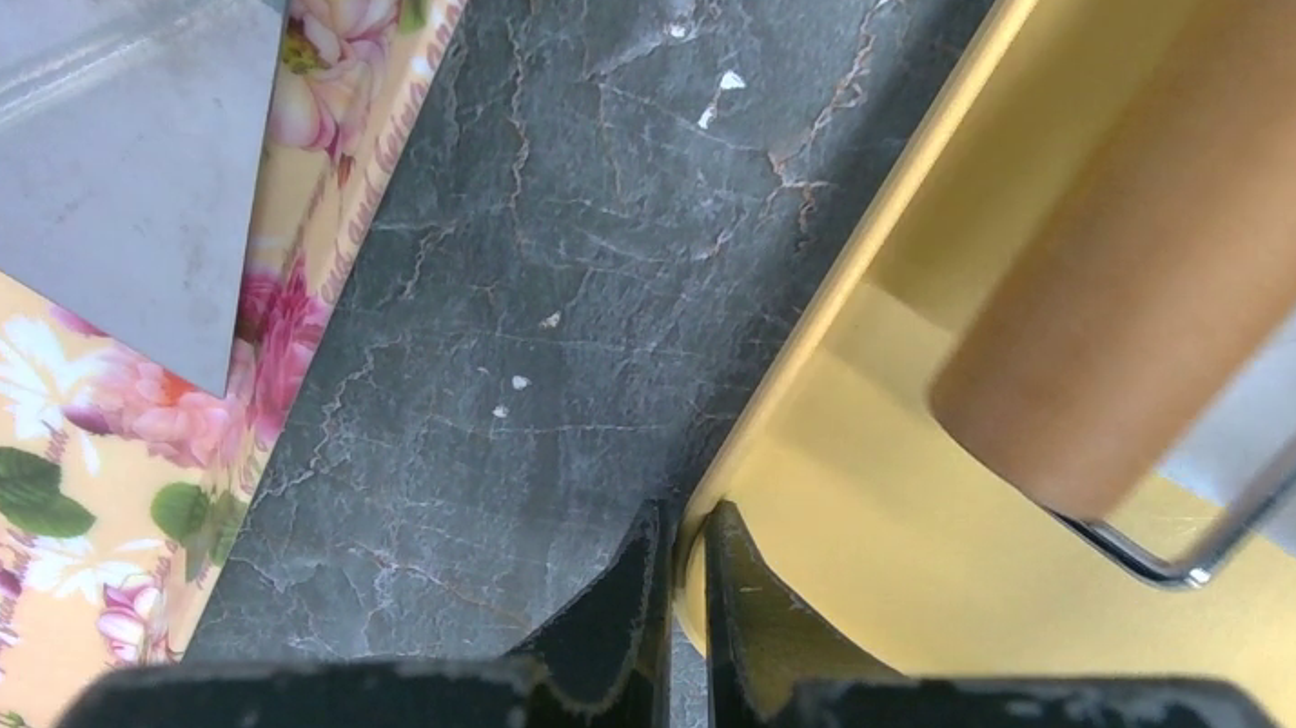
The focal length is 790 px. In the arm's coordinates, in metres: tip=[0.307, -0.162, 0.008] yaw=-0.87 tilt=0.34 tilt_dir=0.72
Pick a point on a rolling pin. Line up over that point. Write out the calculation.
Rolling pin: pixel (1278, 129)
Spot straight below the gripper: (689, 510)
Error right in the picture ≈ 0.062 m
Error up in the picture ≈ 0.077 m
Picture right, in the arm's axes = (cos(yaw), sin(yaw)) = (cos(-0.87), sin(-0.87)) = (0.645, -0.764)
Picture up, in the arm's axes = (-sin(yaw), cos(yaw)) = (0.764, 0.645)
Move = error right × picture right + error up × picture up = 0.062 × (0.645, -0.764) + 0.077 × (0.764, 0.645) = (0.099, 0.002) m
New position = tip + move = (0.307, -0.162) + (0.099, 0.002) = (0.406, -0.160) m
Length of the move = √(0.099² + 0.002²) = 0.099 m
Lined up before moving (within 0.02 m)? 0.099 ≥ 0.02, so no
